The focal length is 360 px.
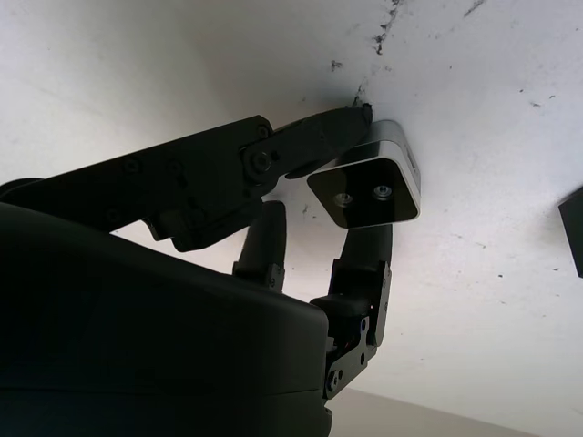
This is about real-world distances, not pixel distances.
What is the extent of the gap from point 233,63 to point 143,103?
0.184 ft

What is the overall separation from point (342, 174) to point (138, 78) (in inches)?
4.03

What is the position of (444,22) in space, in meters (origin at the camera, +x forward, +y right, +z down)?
(0.111, 0.045, -0.062)

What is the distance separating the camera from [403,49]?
0.121m

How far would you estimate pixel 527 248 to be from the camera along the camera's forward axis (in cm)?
18.0

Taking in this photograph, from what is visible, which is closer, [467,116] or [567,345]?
[467,116]

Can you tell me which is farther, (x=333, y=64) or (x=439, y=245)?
(x=439, y=245)

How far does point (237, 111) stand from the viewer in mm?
160

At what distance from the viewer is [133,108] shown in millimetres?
174

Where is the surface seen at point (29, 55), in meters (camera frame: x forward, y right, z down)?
(0.165, -0.125, -0.076)

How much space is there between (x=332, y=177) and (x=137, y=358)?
9.7cm

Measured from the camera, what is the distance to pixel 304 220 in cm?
21.0

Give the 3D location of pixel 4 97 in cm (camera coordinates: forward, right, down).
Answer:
(19.1, -15.8, -6.5)

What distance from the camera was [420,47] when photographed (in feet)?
0.390

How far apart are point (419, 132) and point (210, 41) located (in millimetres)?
89

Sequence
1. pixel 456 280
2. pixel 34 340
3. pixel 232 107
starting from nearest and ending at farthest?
pixel 34 340
pixel 232 107
pixel 456 280

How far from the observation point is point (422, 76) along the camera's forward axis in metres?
0.127

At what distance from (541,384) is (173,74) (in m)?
0.381

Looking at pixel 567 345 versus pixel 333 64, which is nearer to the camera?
pixel 333 64

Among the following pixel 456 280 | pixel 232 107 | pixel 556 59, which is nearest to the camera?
pixel 556 59

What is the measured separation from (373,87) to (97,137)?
0.502 feet

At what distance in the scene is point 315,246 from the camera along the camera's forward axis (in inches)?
8.98

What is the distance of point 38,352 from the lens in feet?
0.152
